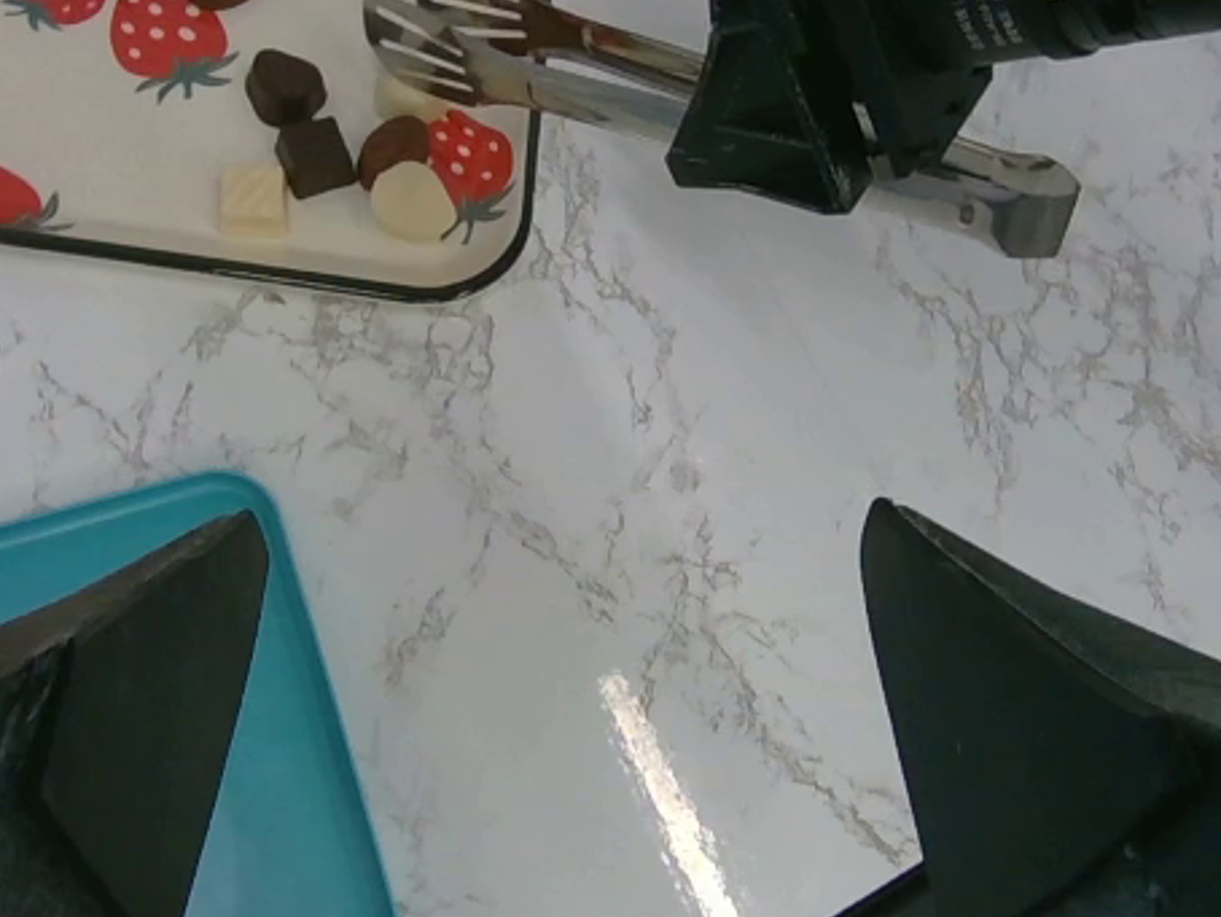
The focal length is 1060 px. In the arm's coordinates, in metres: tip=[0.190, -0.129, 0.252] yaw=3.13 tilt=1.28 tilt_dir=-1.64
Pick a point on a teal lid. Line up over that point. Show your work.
Teal lid: pixel (272, 886)
Where the gripper would land: (425, 715)
Offset right in the image ≈ -0.046 m
Offset up in the image ≈ -0.056 m
Image right, in the arm's axes = (cos(yaw), sin(yaw)) = (cos(3.13), sin(3.13)) = (-1.000, 0.012)
Image up, in the arm's axes = (-sin(yaw), cos(yaw)) = (-0.012, -1.000)
Move = offset right × image right + offset up × image up = -0.046 × (-1.000, 0.012) + (-0.056) × (-0.012, -1.000) = (0.047, 0.055) m
Target = tip + move = (0.190, -0.129) + (0.047, 0.055) = (0.237, -0.074) m
Length of the move = √(0.047² + 0.055²) = 0.072 m
Lined up before moving (within 0.02 m)? 0.072 ≥ 0.02, so no
